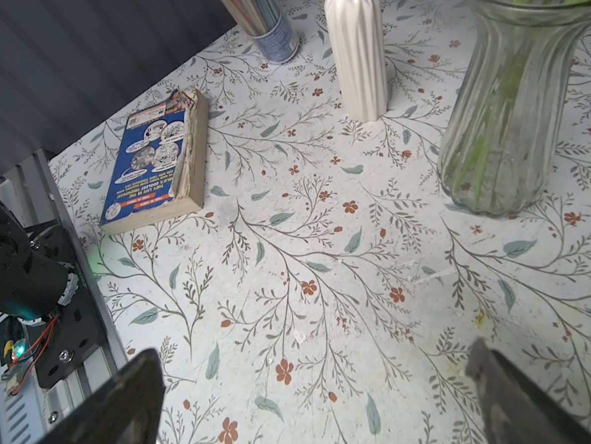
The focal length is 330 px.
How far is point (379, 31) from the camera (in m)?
0.360
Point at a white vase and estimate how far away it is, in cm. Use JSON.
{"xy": [353, 6], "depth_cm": 33.0}
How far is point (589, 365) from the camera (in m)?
0.258
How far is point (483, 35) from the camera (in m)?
0.215
